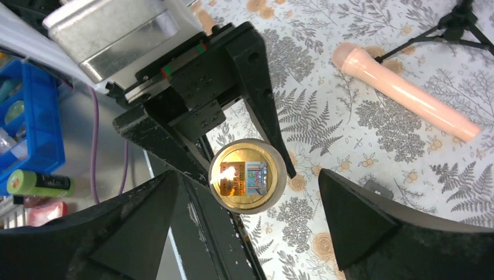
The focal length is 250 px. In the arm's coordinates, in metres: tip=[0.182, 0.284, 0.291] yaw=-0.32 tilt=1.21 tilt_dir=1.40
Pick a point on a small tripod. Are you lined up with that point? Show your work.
Small tripod: at (458, 21)
Where the gripper would land, going straight down: (255, 177)
Offset right in the image: about 0.222 m
Offset up in the image: about 0.232 m
Image right, in the arm's axes = (cos(yaw), sin(yaw)) = (cos(-0.32), sin(-0.32)) = (0.949, -0.315)
Image up, in the arm's axes = (-sin(yaw), cos(yaw)) = (0.315, 0.949)
Move = offset right * image right + offset up * image up = 0.222 * (0.949, -0.315) + 0.232 * (0.315, 0.949) = (0.284, 0.150) m
New position = tip + move = (0.182, 0.284) + (0.284, 0.150) = (0.466, 0.434) m
Length of the move = sqrt(0.284^2 + 0.150^2) = 0.321 m
Lined up (within 0.02 m)? 0.321 >= 0.02, so no
